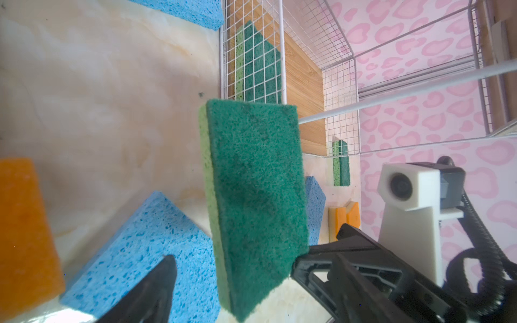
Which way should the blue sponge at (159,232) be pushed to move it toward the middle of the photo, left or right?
right
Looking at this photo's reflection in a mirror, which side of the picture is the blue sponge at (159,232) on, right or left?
right
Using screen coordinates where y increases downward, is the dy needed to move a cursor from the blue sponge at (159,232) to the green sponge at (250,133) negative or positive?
negative
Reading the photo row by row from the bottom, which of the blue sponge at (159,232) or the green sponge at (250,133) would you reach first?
the blue sponge
